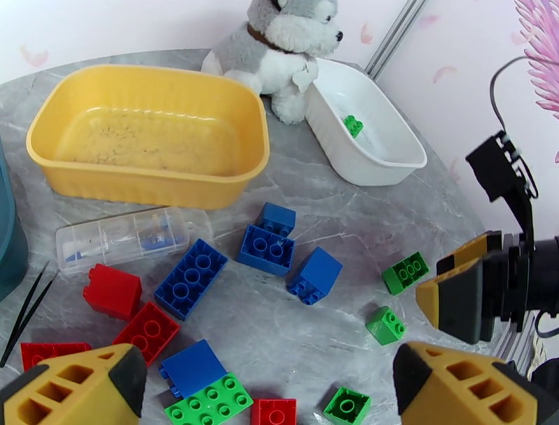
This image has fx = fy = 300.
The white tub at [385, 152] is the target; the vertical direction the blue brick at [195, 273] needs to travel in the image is up.
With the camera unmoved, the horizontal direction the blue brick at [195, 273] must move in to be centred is right.
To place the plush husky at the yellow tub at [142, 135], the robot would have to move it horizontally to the left in the image.
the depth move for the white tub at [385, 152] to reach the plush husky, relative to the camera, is closer
